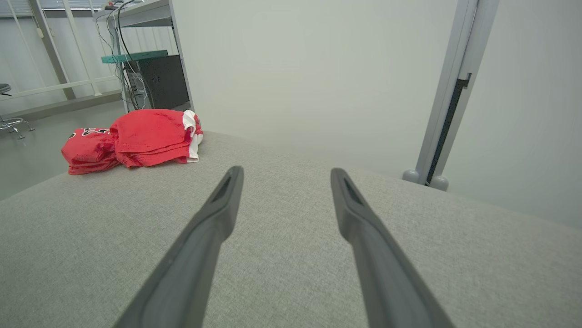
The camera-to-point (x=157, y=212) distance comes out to 29.1 centimetres.
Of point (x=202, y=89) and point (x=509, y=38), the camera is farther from point (x=202, y=89).
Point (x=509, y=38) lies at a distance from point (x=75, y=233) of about 78.2 centimetres.
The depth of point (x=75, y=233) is 26.6 centimetres.
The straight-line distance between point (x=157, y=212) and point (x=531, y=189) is 75.2 centimetres.
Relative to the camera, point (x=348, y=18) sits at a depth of 55.5 centimetres.
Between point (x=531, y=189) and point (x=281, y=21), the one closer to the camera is point (x=531, y=189).
